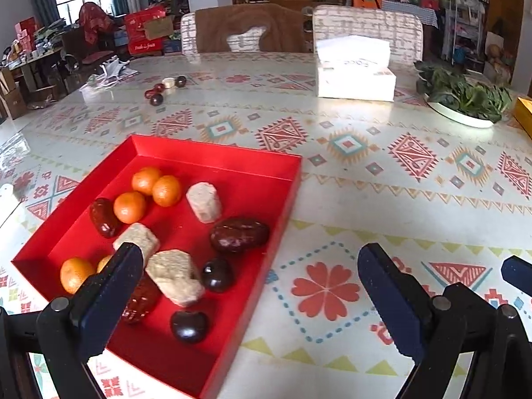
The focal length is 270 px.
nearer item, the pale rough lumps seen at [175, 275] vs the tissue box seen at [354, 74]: pale rough lumps
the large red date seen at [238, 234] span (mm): 49
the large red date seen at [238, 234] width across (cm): 3
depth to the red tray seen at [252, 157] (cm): 30
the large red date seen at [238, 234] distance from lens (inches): 9
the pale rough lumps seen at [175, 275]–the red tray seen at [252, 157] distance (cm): 16
